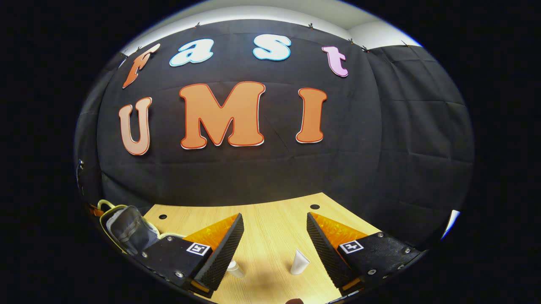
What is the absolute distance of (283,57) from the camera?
470mm

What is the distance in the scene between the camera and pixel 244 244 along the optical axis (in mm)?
399

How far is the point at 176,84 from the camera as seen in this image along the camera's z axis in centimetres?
38.3

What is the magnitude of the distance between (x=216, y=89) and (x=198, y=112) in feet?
0.404

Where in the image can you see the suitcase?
[127, 229]

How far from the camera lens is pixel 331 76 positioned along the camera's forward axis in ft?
1.869

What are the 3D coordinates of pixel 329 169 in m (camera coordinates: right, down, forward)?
(0.342, 0.094, 0.745)

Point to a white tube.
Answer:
(299, 261)

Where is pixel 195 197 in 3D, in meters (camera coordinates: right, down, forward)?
(-0.382, 0.242, 0.584)

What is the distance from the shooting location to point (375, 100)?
56.5 cm

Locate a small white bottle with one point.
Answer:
[234,267]

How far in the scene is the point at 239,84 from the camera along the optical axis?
0.463m

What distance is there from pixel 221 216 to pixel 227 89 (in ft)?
2.120

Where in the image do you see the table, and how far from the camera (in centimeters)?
(275,219), 56.1 centimeters

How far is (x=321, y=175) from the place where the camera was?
0.740 m

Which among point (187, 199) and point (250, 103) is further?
point (187, 199)

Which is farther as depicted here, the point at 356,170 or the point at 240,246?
the point at 356,170

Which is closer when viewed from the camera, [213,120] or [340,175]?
[213,120]

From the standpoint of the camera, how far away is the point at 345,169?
29.54 inches

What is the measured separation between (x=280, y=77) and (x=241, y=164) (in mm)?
478

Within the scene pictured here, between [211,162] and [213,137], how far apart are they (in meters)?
0.122
